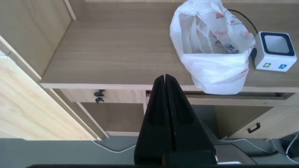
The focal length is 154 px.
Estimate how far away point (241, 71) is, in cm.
39.4
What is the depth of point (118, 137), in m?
1.08
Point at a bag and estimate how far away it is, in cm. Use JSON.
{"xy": [212, 44], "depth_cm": 55.1}
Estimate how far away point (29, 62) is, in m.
0.43
